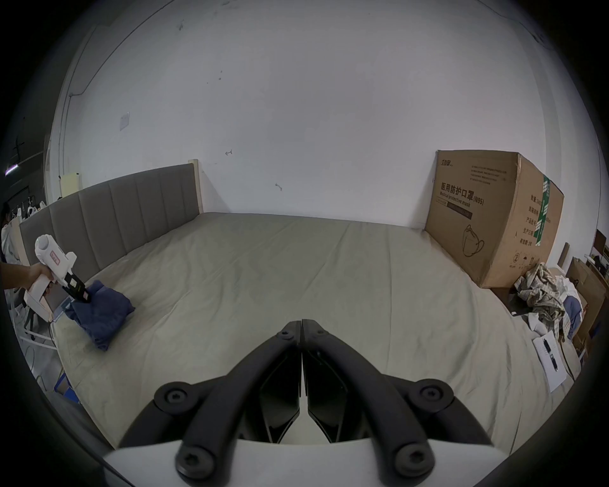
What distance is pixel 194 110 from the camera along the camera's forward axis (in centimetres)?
85.9

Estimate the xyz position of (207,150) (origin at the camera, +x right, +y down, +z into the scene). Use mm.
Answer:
(-648, -623, 983)

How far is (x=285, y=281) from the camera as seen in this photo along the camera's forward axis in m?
0.491

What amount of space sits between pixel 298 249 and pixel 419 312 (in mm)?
455

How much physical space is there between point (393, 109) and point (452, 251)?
2.638 ft

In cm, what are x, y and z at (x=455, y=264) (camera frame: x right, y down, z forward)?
(63.5, 8.8, 58.2)

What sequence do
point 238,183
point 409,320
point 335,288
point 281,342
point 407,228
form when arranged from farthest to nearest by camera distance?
point 238,183
point 407,228
point 335,288
point 409,320
point 281,342

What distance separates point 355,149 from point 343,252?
1.978 feet

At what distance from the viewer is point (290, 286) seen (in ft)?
1.556

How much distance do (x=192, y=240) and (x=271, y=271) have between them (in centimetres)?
45.6

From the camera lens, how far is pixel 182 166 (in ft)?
2.927

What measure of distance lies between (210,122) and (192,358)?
1262mm

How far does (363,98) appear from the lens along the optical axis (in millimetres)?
735

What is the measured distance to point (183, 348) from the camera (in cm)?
26.6

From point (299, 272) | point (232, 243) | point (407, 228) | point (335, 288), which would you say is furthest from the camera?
point (407, 228)

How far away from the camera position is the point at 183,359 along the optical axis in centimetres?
24.6

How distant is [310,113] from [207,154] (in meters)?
0.711

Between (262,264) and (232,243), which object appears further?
(232,243)

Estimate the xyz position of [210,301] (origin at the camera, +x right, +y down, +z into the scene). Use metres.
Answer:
(-0.237, 0.143, 0.398)

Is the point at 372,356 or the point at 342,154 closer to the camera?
the point at 372,356

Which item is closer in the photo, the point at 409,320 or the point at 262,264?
the point at 409,320

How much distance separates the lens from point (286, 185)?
102.0 centimetres

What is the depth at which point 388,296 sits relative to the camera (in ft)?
1.434
